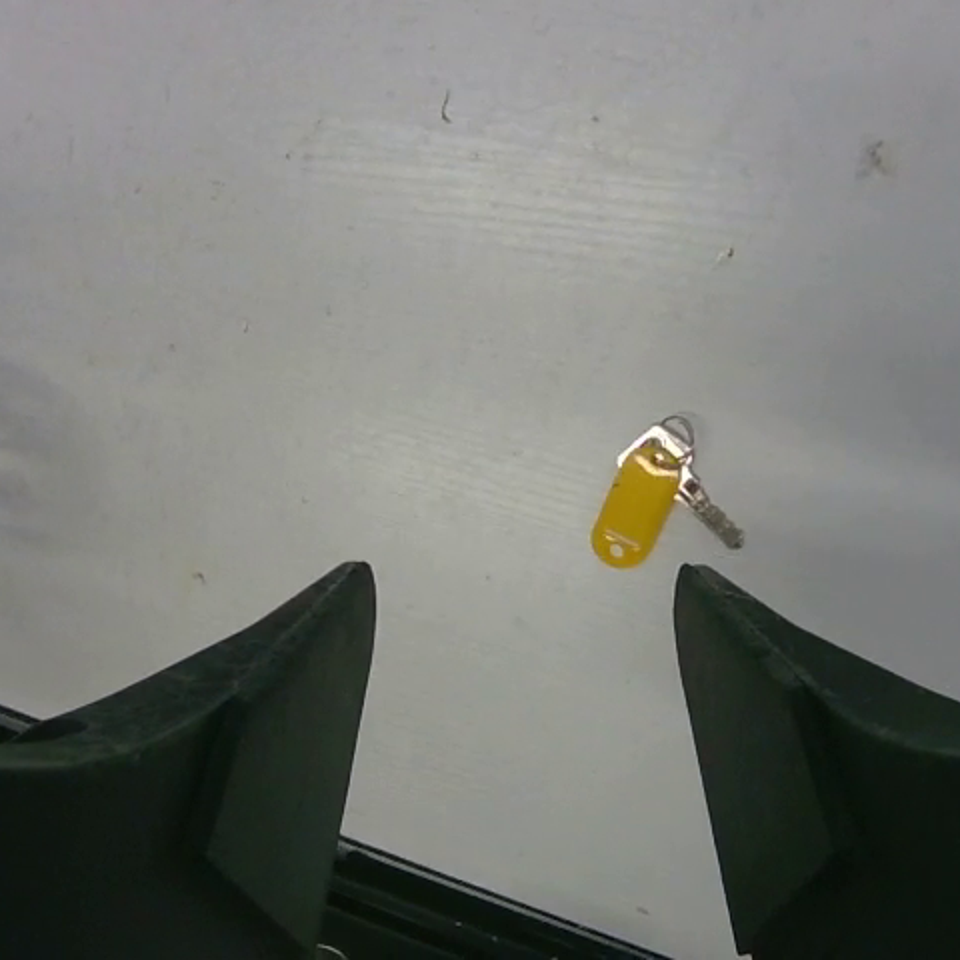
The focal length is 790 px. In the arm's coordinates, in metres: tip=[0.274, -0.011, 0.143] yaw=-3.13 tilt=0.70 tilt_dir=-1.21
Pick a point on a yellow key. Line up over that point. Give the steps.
Yellow key: at (643, 495)
Spot straight below the gripper: (636, 447)
Gap right in the image ≈ 0.003 m
Gap up in the image ≈ -0.017 m
Image right, in the arm's axes = (cos(yaw), sin(yaw)) = (cos(-3.13), sin(-3.13)) = (-1.000, -0.012)
Image up, in the arm's axes = (-sin(yaw), cos(yaw)) = (0.012, -1.000)
Move = gap right · image right + gap up · image up = 0.003 · (-1.000, -0.012) + (-0.017) · (0.012, -1.000) = (-0.003, 0.017) m
New position = tip + move = (0.274, -0.011) + (-0.003, 0.017) = (0.271, 0.006) m
Length of the move = √((-0.003)² + 0.017²) = 0.017 m
Lined up already (within 0.02 m)? 0.017 < 0.02, so yes
